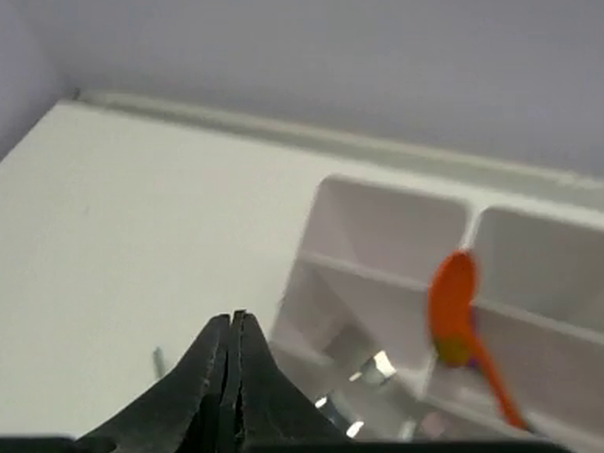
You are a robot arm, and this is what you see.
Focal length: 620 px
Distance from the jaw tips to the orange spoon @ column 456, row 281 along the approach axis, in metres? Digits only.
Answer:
0.094
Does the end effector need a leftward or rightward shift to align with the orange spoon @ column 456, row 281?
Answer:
right
